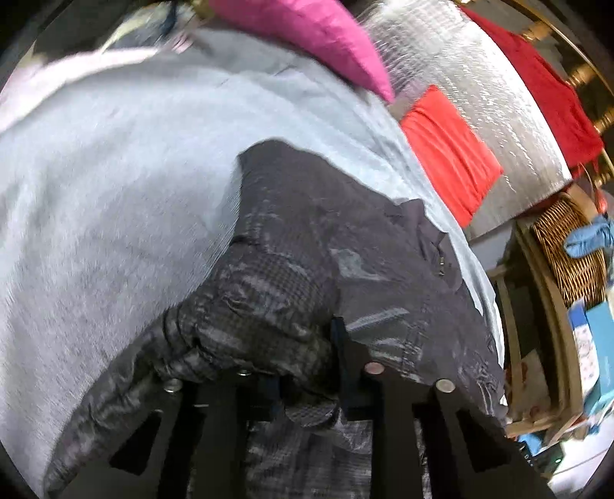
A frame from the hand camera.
I want to know how far the pale blue-grey sheet near (x=114, y=172) is from the folded orange-red cloth near (x=449, y=150).
78.9 centimeters
camera to the pale blue-grey sheet near (x=114, y=172) distance pls
11.6 centimeters
Is the distance from the camera to the folded orange-red cloth near (x=449, y=150) greater than the distance to the dark grey patterned jacket near (x=307, y=238)? (yes/no)
yes
Does the surface at (x=295, y=353) sit beyond the 20 centimeters mark from the camera? (yes/no)
no
How far is the surface at (x=295, y=353) to the dark grey patterned jacket near (x=307, y=238)?
6.4 centimeters
how far away is the surface at (x=364, y=108) from the camera in this shot
35.5 centimeters
How far does the surface at (x=285, y=153) lie from the point of view of this shot?
17.4 centimeters
What is the distance between the camera and the surface at (x=208, y=361)?
8.3 centimeters
